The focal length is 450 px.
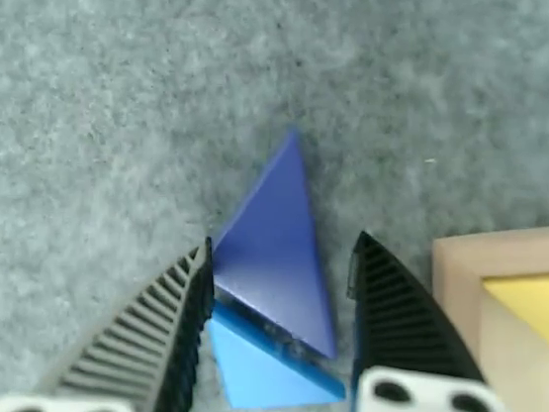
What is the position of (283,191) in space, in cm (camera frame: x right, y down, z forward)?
(0.2, -0.4, 11.5)

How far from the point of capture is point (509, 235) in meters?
0.128

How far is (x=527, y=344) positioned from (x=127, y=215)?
0.121 m

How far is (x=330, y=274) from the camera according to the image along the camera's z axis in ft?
0.439

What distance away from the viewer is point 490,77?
12.4 centimetres

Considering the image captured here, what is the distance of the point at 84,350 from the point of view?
84mm

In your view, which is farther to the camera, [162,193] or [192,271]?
[162,193]

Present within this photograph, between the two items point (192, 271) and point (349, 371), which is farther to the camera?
point (349, 371)

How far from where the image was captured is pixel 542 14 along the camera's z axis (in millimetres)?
121

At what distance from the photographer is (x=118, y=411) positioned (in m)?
0.070

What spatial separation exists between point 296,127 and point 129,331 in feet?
0.224

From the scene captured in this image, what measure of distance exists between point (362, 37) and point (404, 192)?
0.145 feet

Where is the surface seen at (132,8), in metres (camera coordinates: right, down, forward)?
(-0.038, -0.052, 0.116)

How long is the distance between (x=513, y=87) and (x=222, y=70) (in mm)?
79

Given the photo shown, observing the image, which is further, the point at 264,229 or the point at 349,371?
the point at 349,371

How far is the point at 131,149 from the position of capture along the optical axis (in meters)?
0.124

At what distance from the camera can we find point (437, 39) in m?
0.121
